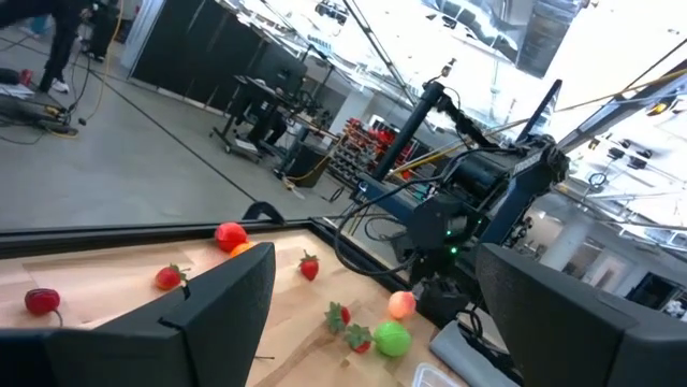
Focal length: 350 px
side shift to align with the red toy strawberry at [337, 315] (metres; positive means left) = 0.024
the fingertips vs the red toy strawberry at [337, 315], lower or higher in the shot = higher
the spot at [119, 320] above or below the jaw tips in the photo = below
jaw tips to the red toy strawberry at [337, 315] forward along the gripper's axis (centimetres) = 31.3
